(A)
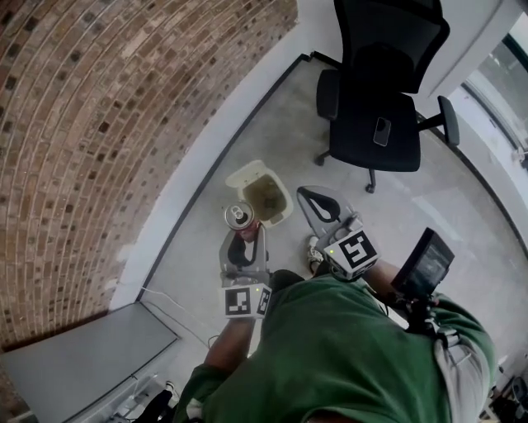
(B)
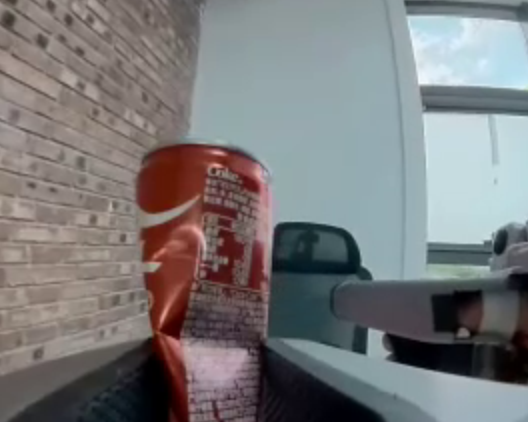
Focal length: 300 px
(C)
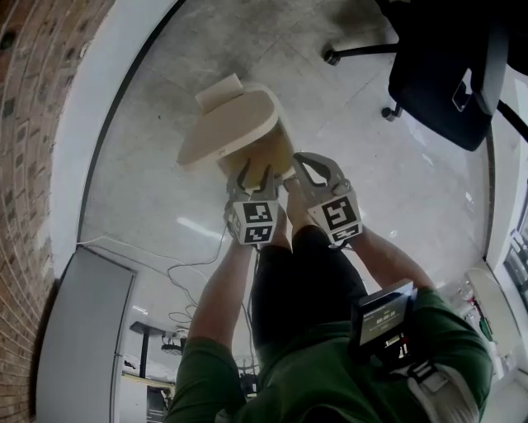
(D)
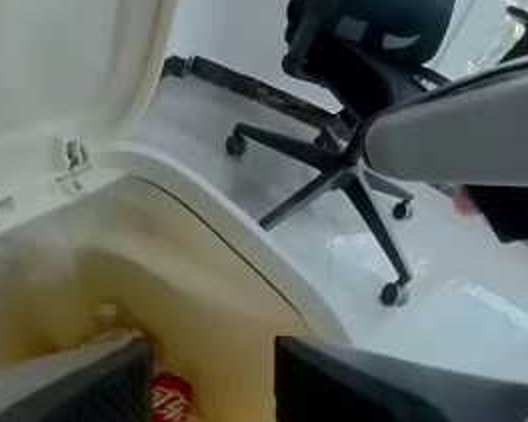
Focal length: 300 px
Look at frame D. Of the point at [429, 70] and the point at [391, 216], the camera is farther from the point at [391, 216].
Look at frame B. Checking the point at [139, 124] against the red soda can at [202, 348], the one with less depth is the red soda can at [202, 348].
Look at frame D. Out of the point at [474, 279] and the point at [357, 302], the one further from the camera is the point at [474, 279].
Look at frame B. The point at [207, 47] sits one hundred fifty-three centimetres from the camera.
